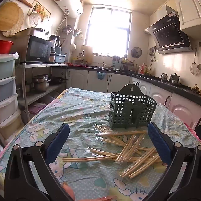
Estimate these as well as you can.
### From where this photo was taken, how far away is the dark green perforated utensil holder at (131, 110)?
Approx. 328 millimetres.

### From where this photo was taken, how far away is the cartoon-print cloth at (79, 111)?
Approx. 434 millimetres.

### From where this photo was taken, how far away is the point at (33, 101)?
Approx. 817 millimetres.

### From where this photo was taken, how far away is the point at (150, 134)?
Approx. 94 millimetres.

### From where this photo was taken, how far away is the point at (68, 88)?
Approx. 1838 millimetres.

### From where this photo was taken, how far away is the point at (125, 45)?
Approx. 2111 millimetres.

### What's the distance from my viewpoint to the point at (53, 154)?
Approx. 67 millimetres.

